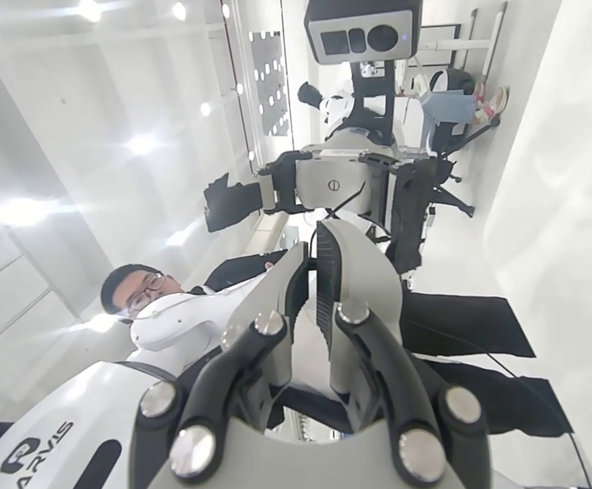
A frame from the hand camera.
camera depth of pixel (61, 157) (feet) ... 11.3
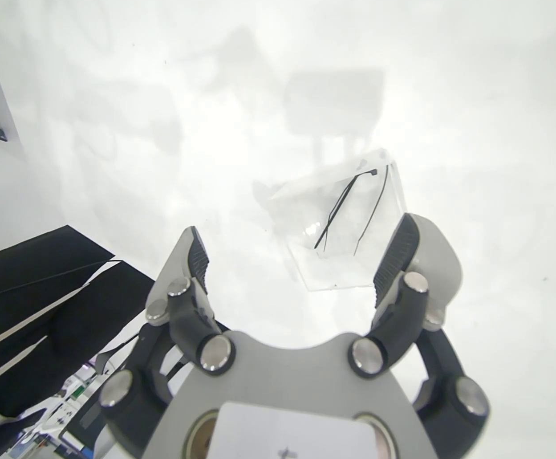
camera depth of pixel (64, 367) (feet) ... 1.8
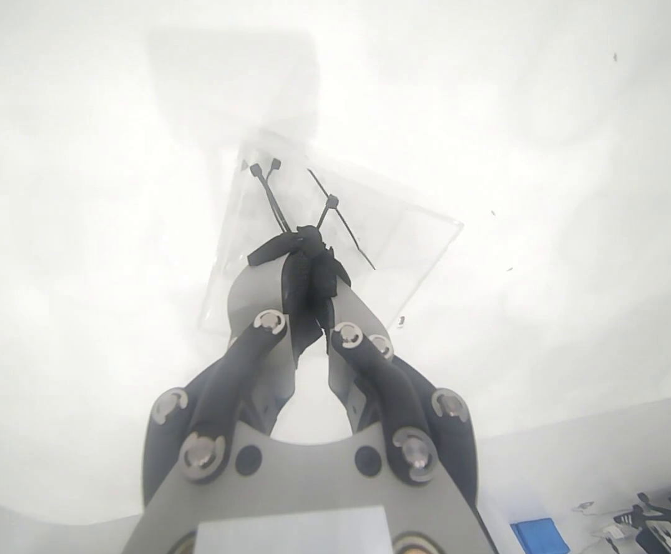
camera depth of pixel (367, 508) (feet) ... 0.2
